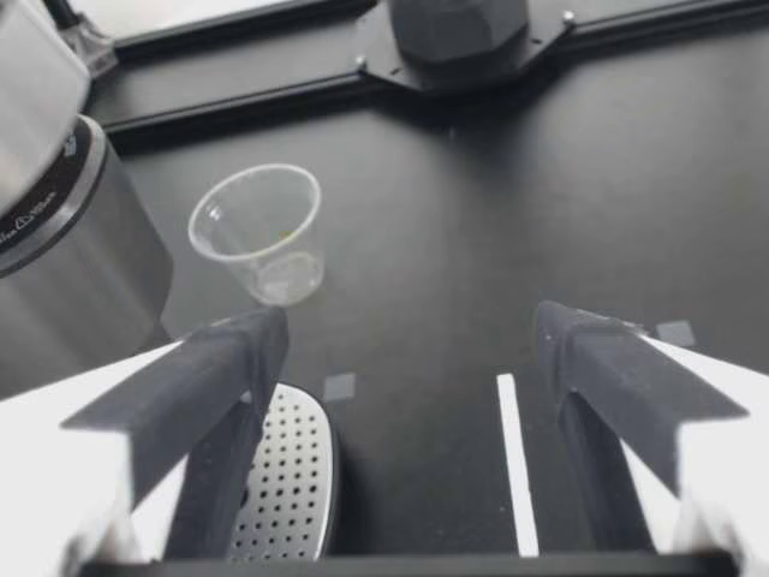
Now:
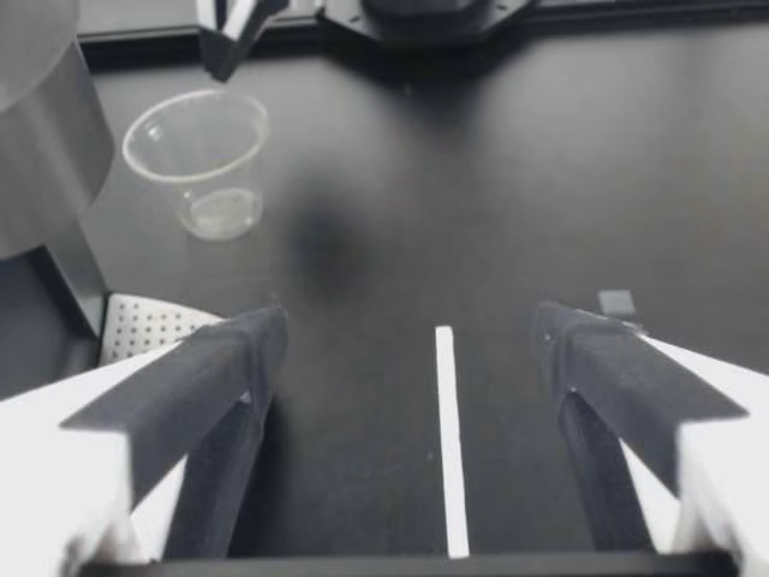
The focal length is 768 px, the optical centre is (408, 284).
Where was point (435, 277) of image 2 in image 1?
[493, 324]
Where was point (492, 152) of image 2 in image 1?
[539, 189]
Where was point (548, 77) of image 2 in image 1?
[590, 105]
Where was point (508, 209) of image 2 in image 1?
[560, 247]
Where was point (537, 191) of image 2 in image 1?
[587, 226]
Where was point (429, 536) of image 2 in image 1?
out of view
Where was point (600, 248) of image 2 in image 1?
[655, 278]
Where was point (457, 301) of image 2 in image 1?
[516, 346]
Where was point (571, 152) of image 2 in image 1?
[618, 181]
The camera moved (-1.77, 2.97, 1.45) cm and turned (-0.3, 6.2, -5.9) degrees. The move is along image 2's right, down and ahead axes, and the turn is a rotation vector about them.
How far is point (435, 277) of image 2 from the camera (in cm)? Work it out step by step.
Match in image 1: (493, 324)
Lens distortion: small
With the camera's turn undone = (493, 324) rotated by (0.3, -6.2, 5.9) degrees = (405, 324)
Parallax in y = 324 − 277 = 47 px
Pixels from centre = 324 − 284 = 40 px
Depth = (focal length × move down − pixels from centre × move ahead) / parallax = (768 × 2.97 − 40 × 1.45) / 47 = (2280.96 − 58) / 47 = 2222.96 / 47 = 47.3 cm
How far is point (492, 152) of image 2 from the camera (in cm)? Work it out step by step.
Match in image 1: (539, 189)
Lens distortion: small
With the camera's turn undone = (539, 189) rotated by (0.3, -6.2, 5.9) degrees = (464, 196)
Parallax in y = 196 − 152 = 44 px
Pixels from centre = 196 − 284 = -88 px
Depth = (focal length × move down − pixels from centre × move ahead) / parallax = (768 × 2.97 − (-88) × 1.45) / 44 = (2280.96 − (-127.6)) / 44 = 2408.56 / 44 = 54.7 cm
